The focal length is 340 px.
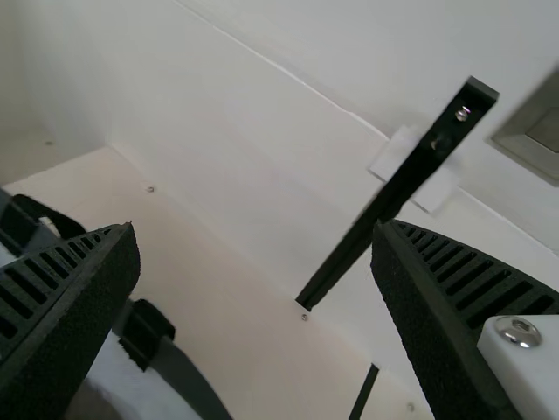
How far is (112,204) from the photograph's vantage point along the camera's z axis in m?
0.714

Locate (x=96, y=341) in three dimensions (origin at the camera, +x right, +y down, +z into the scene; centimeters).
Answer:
(-4.7, 3.4, 8.7)

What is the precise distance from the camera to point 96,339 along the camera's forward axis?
8.7 centimetres

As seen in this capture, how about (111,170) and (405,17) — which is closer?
(405,17)

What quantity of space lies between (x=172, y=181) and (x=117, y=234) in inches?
26.58

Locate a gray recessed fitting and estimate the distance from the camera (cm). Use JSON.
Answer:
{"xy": [528, 131], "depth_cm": 49.3}

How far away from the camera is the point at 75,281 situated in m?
0.082

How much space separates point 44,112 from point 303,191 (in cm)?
77.2

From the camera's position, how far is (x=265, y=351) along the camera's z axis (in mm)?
620

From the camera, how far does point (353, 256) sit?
0.576m

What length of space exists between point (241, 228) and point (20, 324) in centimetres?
63.4

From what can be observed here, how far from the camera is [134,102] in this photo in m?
0.692

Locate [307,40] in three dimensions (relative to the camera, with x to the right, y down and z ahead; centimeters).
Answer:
(4.3, -26.0, 52.7)

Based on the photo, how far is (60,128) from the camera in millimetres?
900

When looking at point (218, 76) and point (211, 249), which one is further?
point (211, 249)

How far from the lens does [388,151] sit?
1.471 feet

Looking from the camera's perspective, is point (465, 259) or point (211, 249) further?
point (211, 249)

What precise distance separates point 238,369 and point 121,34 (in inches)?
24.93
